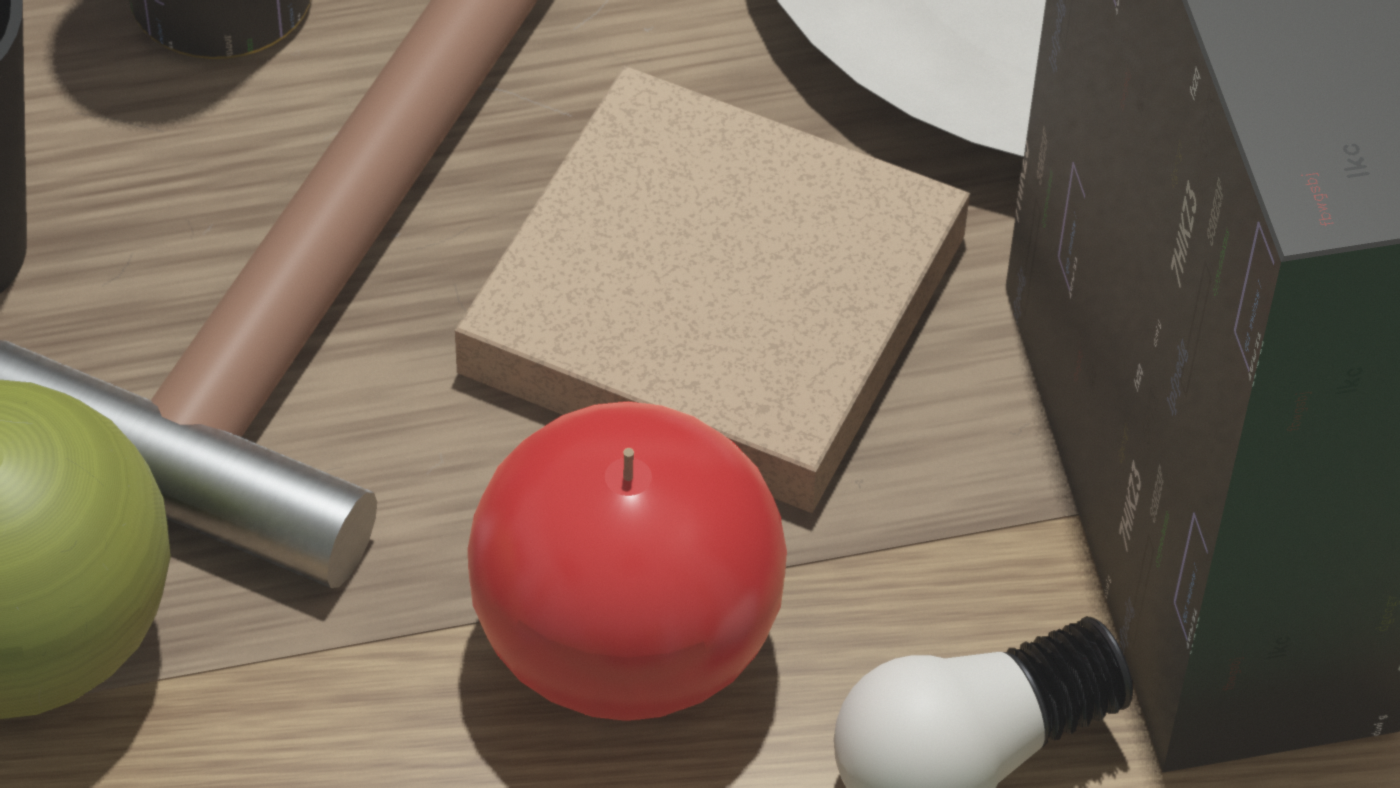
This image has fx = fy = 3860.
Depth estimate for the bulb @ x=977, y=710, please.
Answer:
Roughly 93.5 centimeters.
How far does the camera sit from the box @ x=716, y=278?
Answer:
Roughly 103.5 centimeters.
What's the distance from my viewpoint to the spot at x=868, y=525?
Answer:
Roughly 101.3 centimeters.
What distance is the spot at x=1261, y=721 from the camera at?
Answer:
Roughly 95.9 centimeters.
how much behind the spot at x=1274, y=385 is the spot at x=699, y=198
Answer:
Roughly 21.2 centimeters.
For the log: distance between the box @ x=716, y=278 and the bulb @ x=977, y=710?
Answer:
Roughly 15.9 centimeters.
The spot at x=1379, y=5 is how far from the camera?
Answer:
Roughly 84.5 centimeters.
